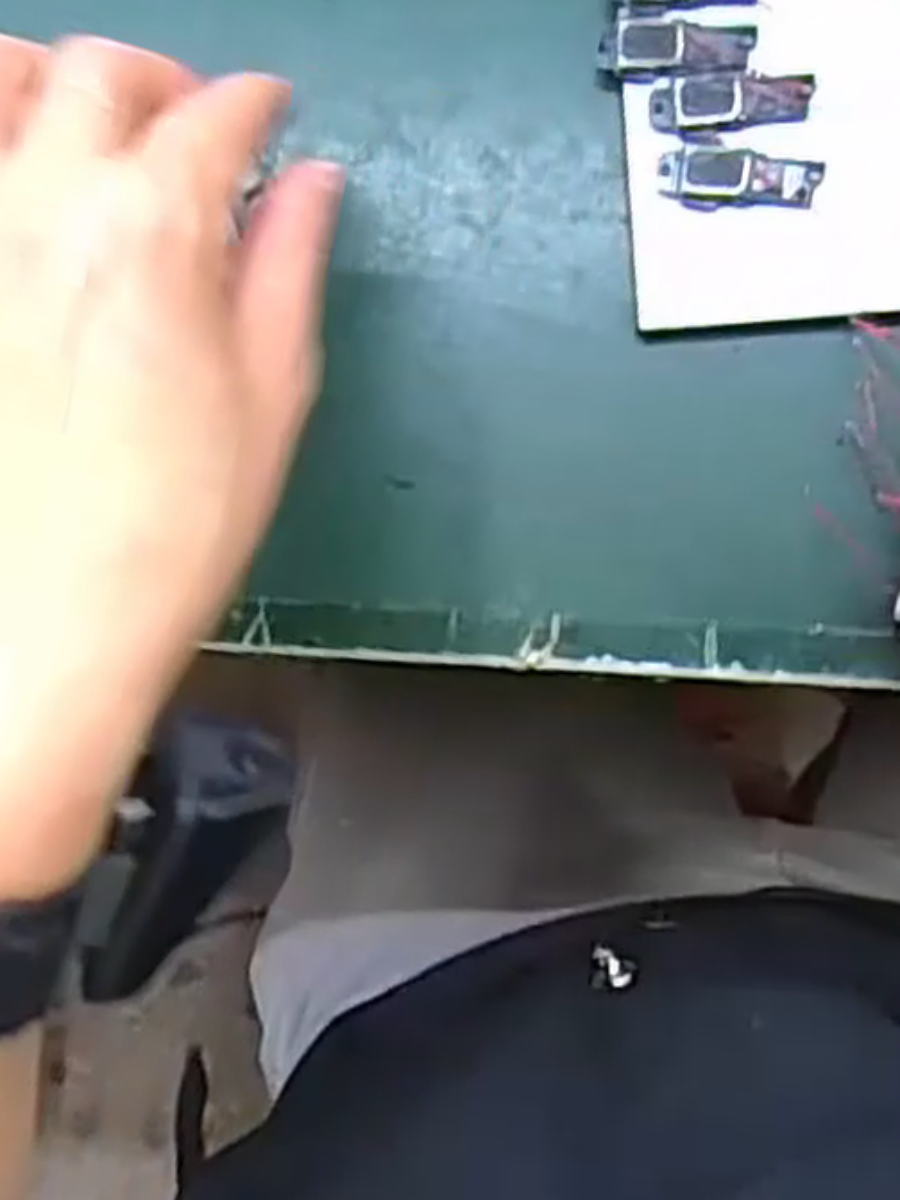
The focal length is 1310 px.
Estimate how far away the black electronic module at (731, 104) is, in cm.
32.6
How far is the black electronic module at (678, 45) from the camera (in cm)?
32.8
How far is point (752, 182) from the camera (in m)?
0.322
